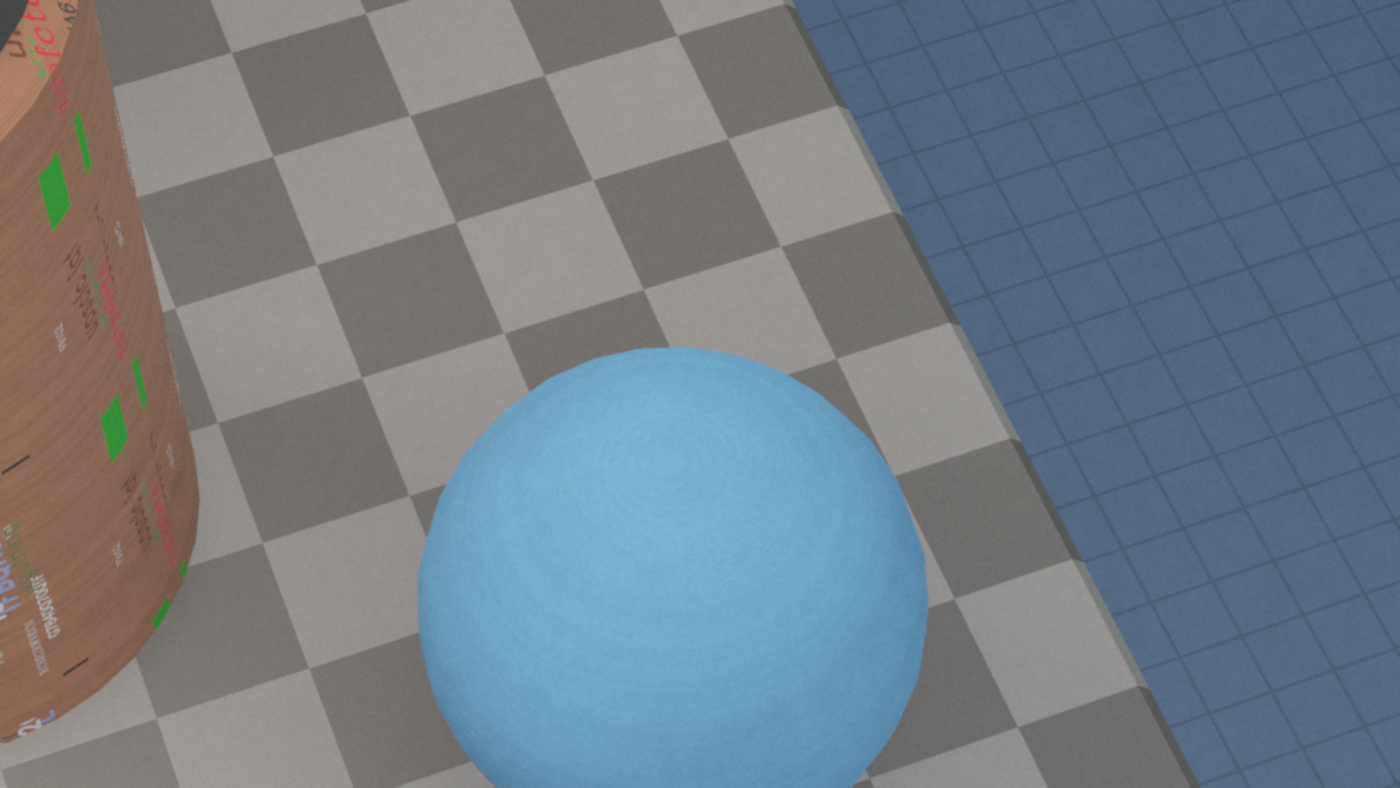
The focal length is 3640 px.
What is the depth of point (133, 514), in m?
0.483
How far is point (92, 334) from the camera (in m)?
0.450
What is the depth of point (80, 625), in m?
0.486
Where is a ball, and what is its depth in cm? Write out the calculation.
Location: (672, 583)
Opposite edges: (419, 567), (925, 567)
Apparent span = 925 - 419 = 506 px
Physical span ~ 6.5 cm
Depth = focal length * physical span / apparent span = 3640 * 6.5 / 506 = 46.8 cm
